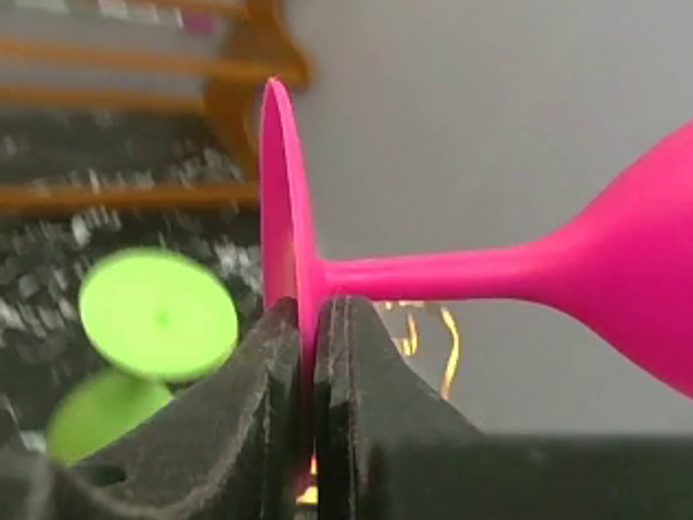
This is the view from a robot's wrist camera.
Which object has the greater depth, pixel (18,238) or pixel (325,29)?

Pixel (325,29)

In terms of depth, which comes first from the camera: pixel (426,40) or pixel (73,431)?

Pixel (73,431)

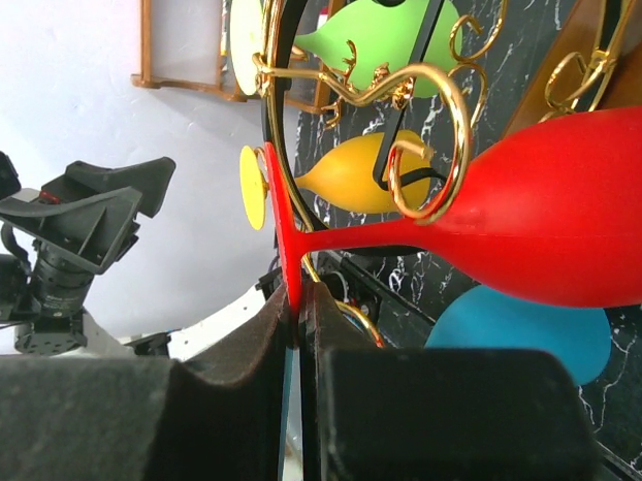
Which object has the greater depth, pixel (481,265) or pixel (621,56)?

Pixel (621,56)

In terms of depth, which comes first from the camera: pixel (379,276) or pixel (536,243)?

Pixel (536,243)

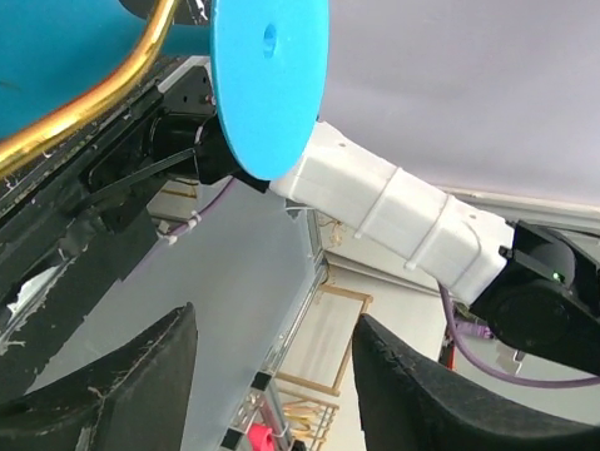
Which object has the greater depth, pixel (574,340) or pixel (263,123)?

Pixel (574,340)

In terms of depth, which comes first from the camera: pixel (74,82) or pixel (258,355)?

Pixel (74,82)

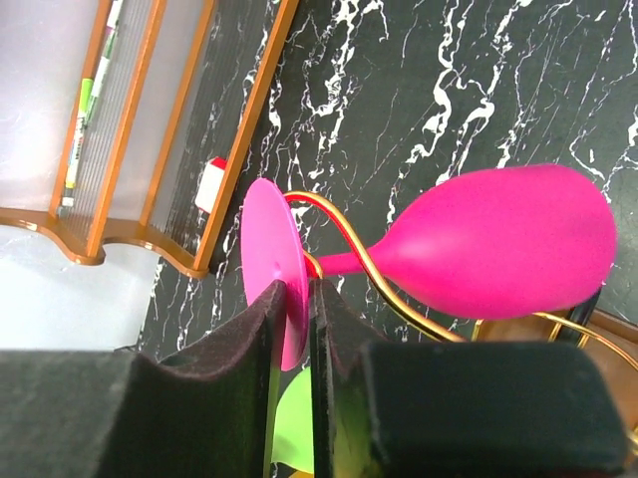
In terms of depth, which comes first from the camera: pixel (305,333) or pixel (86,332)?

Pixel (305,333)

